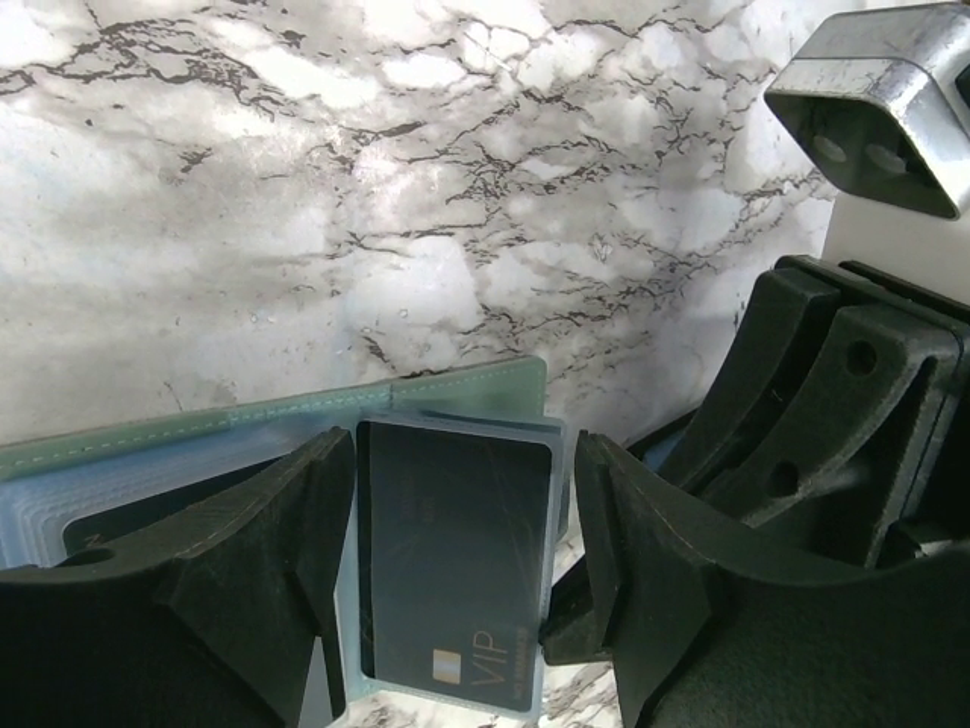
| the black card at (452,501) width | 2.0in |
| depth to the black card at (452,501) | 6.3in |
